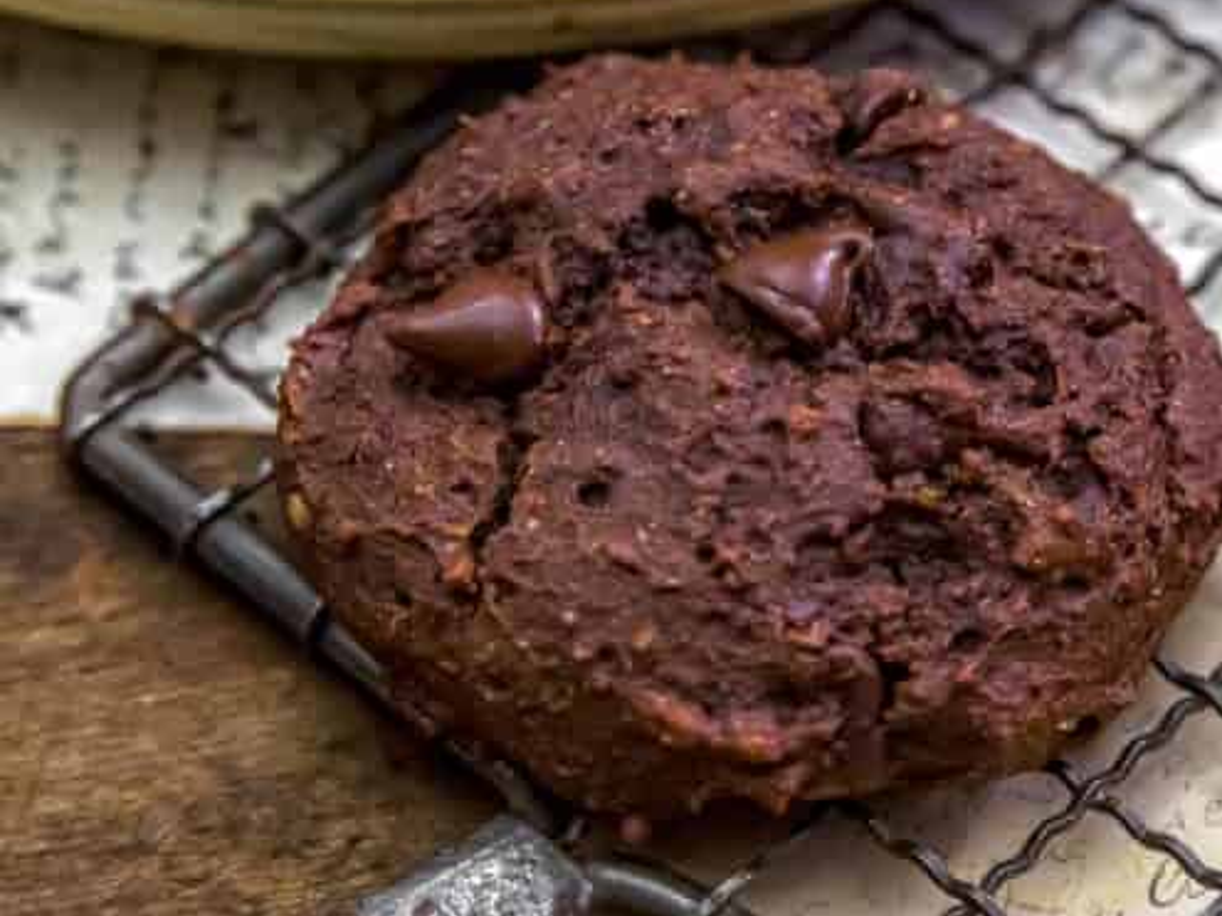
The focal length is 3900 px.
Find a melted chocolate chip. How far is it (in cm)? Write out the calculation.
Pixel: (477, 329)
Opposite edges: (386, 332), (546, 327)
Size in the image = √((546 - 386)² + (332 - 327)²) = 160 px
Actual size ≈ 1.1 cm
Distance = focal length · actual size / size in the image = 3900 · 1.1 / 160 = 26.8 cm
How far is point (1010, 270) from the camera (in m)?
0.28
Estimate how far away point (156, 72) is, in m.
0.33
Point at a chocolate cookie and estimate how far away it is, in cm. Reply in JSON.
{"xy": [756, 443], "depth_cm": 26.3}
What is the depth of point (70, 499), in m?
0.29
